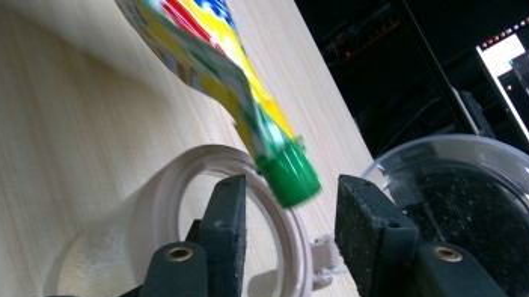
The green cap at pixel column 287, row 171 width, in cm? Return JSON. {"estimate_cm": 1.5}
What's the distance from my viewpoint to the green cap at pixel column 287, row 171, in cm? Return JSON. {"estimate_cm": 10.5}
